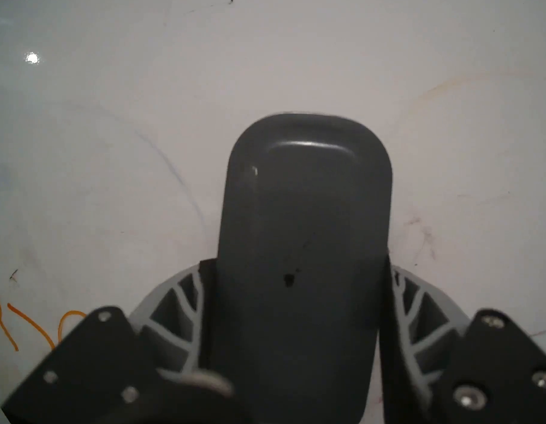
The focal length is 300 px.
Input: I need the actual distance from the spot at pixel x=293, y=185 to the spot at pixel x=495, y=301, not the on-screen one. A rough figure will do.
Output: About 13 centimetres
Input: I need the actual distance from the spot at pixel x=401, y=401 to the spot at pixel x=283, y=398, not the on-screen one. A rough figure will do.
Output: About 5 centimetres
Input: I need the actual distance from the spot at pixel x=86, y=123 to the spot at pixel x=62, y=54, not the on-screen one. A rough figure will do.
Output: About 5 centimetres
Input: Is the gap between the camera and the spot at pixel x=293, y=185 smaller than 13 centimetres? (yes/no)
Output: Yes
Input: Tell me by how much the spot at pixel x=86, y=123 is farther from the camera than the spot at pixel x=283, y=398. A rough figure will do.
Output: About 5 centimetres
